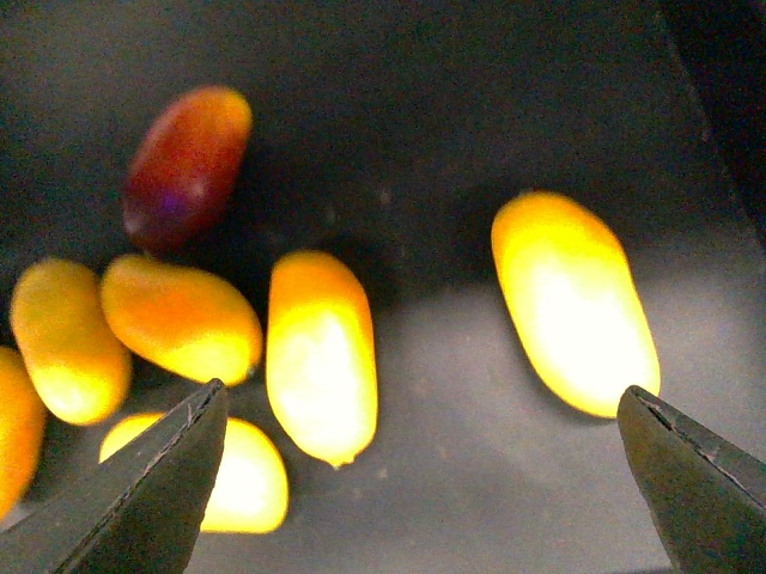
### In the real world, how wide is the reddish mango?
6.6 centimeters.

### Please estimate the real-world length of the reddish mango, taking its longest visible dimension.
11.9 centimeters.

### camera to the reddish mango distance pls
29.9 centimeters.

